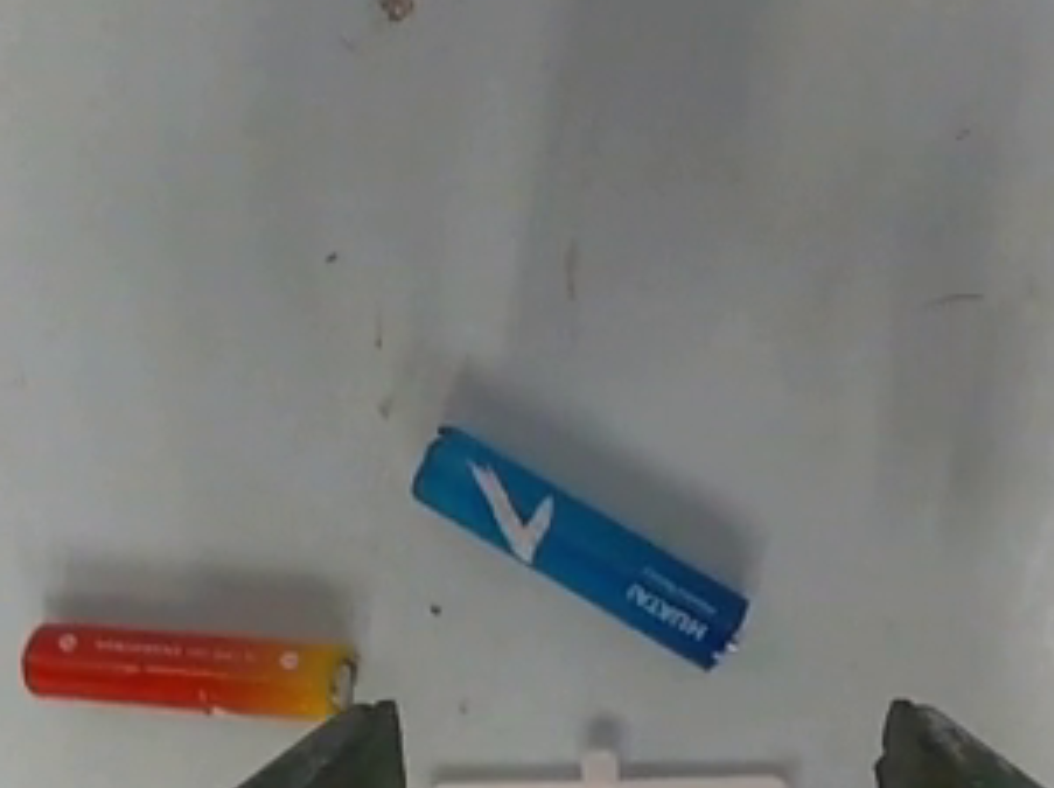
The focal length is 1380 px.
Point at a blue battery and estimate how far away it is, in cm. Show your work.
Position in the image: (481, 488)
Endpoints: (424, 456), (734, 640)
Size in the image = √((734 − 424)² + (640 − 456)²) = 360 px
Real size ≈ 4.3 cm
Distance = focal length × real size ÷ size in the image = 1380 × 4.3 ÷ 360 = 16.5 cm
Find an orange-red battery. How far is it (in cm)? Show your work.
Position in the image: (92, 663)
Endpoints: (26, 657), (350, 684)
Size in the image = √((350 − 26)² + (684 − 657)²) = 325 px
Real size ≈ 4.4 cm
Distance = focal length × real size ÷ size in the image = 1380 × 4.4 ÷ 325 = 18.7 cm
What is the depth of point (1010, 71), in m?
0.150
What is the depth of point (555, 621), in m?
0.176
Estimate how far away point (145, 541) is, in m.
0.182
